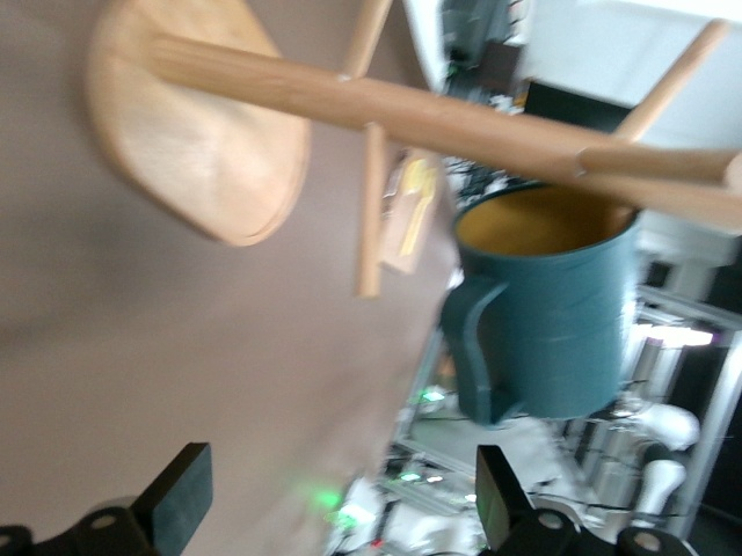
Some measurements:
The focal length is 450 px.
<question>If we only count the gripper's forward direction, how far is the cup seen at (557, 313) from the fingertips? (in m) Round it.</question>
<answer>0.03 m.</answer>
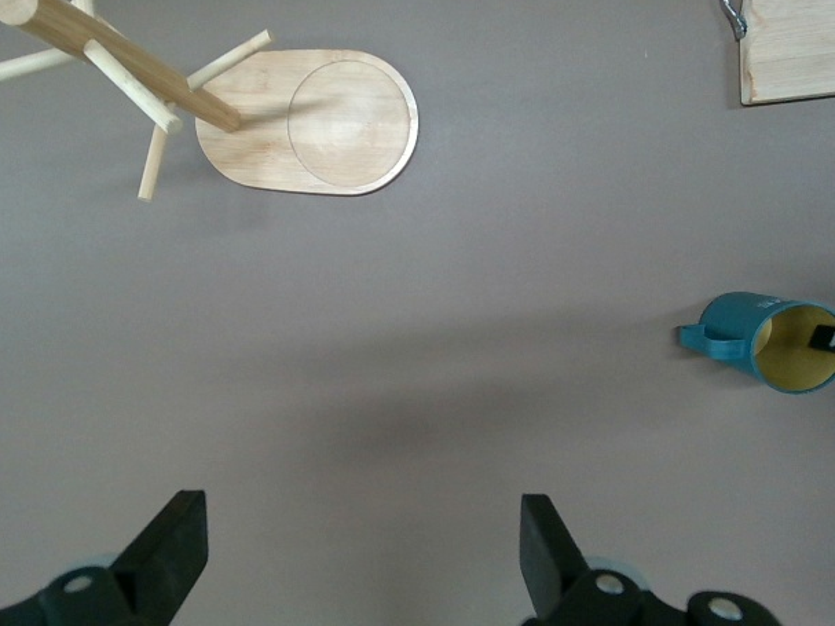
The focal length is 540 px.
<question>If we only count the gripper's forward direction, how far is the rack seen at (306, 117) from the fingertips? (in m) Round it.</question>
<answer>0.37 m.</answer>
